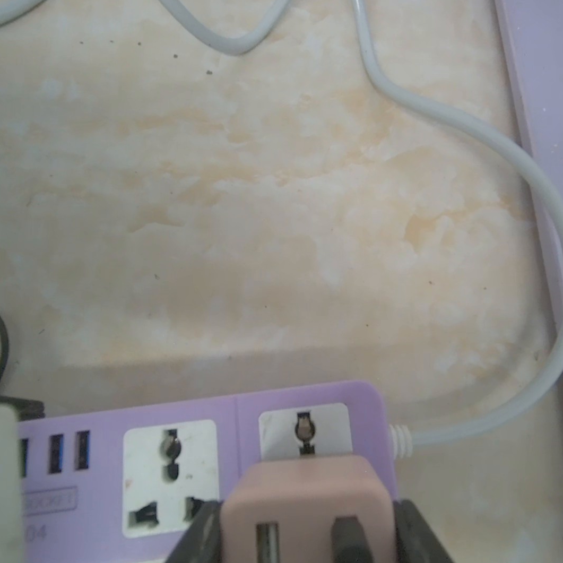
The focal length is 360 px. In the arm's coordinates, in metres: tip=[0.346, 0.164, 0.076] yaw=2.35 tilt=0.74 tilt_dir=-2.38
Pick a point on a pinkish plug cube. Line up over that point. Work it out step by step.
Pinkish plug cube: at (305, 509)
Where the gripper would land: (310, 494)
Gap right in the picture ≈ -0.001 m
Gap up in the picture ≈ 0.001 m
Picture right, in the arm's axes = (cos(yaw), sin(yaw)) = (cos(2.35), sin(2.35)) = (-0.703, 0.711)
Picture up, in the arm's axes = (-sin(yaw), cos(yaw)) = (-0.711, -0.703)
Move = gap right × picture right + gap up × picture up = -0.001 × (-0.703, 0.711) + 0.001 × (-0.711, -0.703) = (0.000, -0.001) m
Target = tip + move = (0.346, 0.164) + (0.000, -0.001) = (0.346, 0.163) m
Distance to move = √(0.000² + (-0.001)²) = 0.001 m
Lined up before the move (within 0.02 m)? 0.001 < 0.02, so yes
